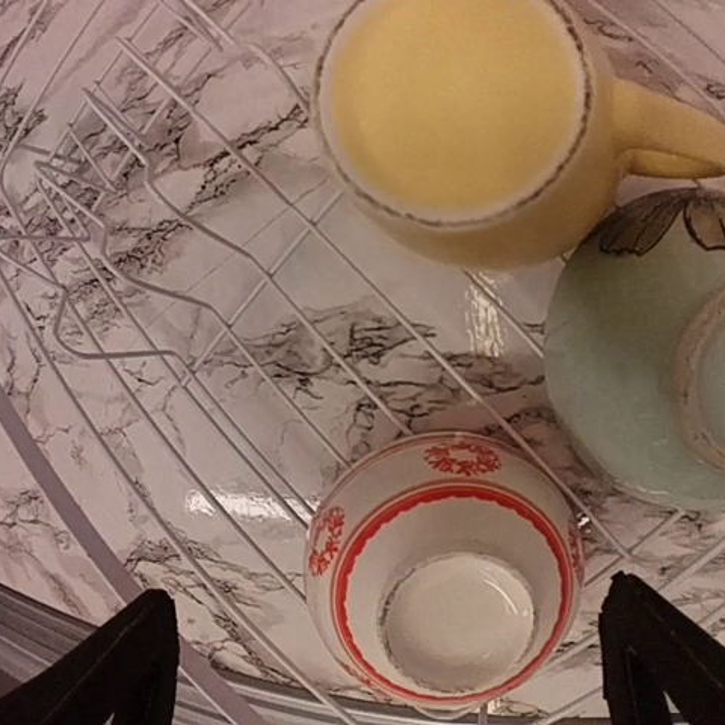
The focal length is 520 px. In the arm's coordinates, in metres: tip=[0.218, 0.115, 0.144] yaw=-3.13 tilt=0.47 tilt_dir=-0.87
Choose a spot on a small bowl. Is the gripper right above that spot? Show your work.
Small bowl: at (444, 570)
Where the gripper would land: (449, 502)
Offset right in the image: about 0.002 m
Offset up in the image: about -0.014 m
Image right, in the arm's axes = (cos(yaw), sin(yaw)) = (cos(-3.13), sin(-3.13)) = (-1.000, -0.012)
Image up, in the arm's axes = (-sin(yaw), cos(yaw)) = (0.012, -1.000)
Move = offset right * image right + offset up * image up = 0.002 * (-1.000, -0.012) + (-0.014) * (0.012, -1.000) = (-0.002, 0.014) m
Goal = tip + move = (0.218, 0.115) + (-0.002, 0.014) = (0.216, 0.129) m
Distance to move = sqrt((-0.002)^2 + 0.014^2) = 0.014 m
Lined up (within 0.02 m)? 0.014 < 0.02, so yes
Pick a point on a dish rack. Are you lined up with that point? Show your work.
Dish rack: at (62, 189)
Where the gripper would land: (449, 502)
Offset right in the image: about -0.260 m
Offset up in the image: about 0.146 m
Image right, in the arm's axes = (cos(yaw), sin(yaw)) = (cos(-3.13), sin(-3.13)) = (-1.000, -0.012)
Image up, in the arm's axes = (-sin(yaw), cos(yaw)) = (0.012, -1.000)
Move = offset right * image right + offset up * image up = -0.260 * (-1.000, -0.012) + 0.146 * (0.012, -1.000) = (0.262, -0.143) m
Goal = tip + move = (0.218, 0.115) + (0.262, -0.143) = (0.480, -0.028) m
Distance to move = sqrt(0.262^2 + (-0.143)^2) = 0.298 m
Lined up (within 0.02 m)? 0.298 >= 0.02, so no
